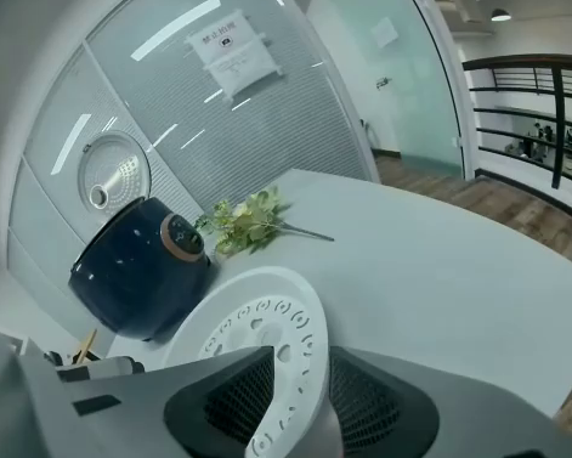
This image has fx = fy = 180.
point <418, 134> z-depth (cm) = 151.0
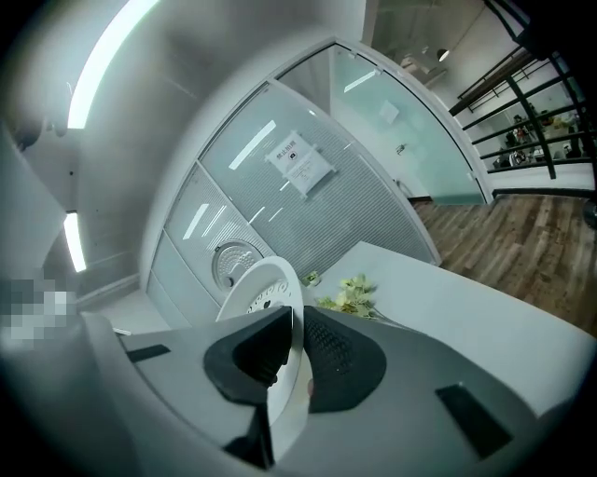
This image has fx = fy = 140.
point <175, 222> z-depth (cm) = 147.4
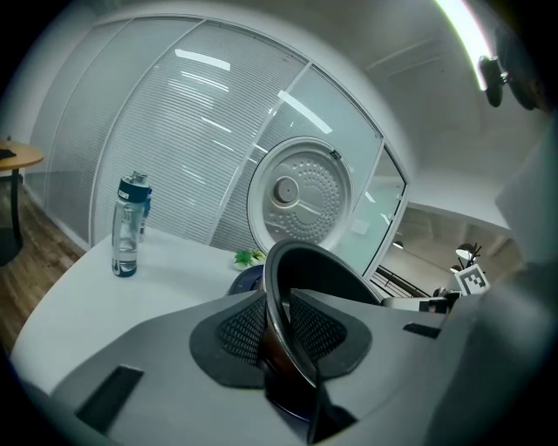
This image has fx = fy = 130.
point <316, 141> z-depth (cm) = 22.2
